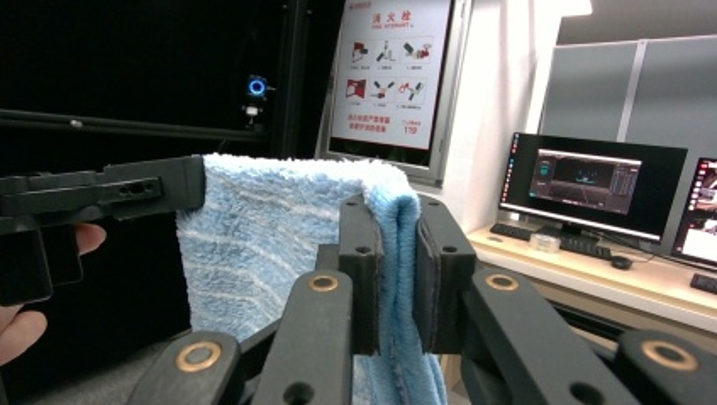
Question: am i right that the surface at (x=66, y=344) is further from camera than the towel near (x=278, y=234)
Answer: Yes.

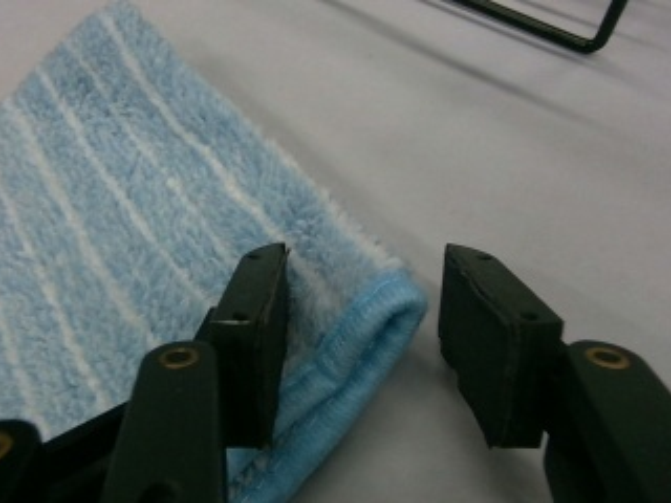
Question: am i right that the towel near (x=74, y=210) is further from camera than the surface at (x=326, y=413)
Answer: Yes.

